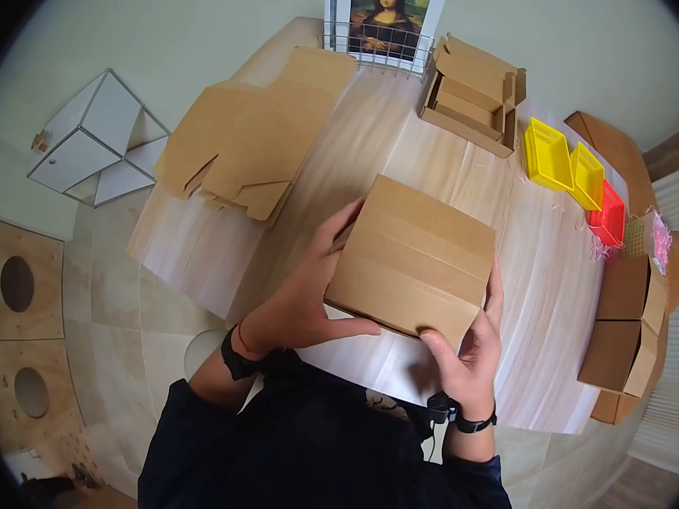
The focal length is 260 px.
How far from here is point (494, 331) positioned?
22.8 cm

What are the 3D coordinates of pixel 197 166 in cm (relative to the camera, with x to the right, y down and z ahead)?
(-25.7, -15.8, 40.4)

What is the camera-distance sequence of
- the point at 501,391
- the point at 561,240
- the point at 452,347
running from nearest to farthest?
the point at 452,347 < the point at 501,391 < the point at 561,240

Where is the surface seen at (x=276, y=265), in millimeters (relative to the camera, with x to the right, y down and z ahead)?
(-105, 18, 428)

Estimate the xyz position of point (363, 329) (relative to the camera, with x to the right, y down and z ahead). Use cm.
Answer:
(2.4, 7.4, 25.0)

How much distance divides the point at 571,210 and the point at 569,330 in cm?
27.6

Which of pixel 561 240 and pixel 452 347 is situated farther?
pixel 561 240

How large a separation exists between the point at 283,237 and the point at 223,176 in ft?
0.495

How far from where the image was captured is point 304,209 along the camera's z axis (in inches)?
17.36

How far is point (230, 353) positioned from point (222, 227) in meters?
0.233

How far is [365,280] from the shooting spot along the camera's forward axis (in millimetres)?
256

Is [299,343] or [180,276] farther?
[180,276]

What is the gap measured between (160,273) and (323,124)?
427mm

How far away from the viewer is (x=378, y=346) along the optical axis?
401mm

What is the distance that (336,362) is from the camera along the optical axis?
39.4cm

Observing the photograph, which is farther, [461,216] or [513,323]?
[513,323]

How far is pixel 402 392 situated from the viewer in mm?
386

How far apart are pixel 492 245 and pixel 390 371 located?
26.0 centimetres

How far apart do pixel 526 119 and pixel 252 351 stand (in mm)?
746

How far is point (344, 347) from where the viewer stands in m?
0.397

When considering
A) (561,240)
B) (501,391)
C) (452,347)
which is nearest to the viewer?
(452,347)

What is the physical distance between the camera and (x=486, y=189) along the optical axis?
43.8cm

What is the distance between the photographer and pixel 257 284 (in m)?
0.424
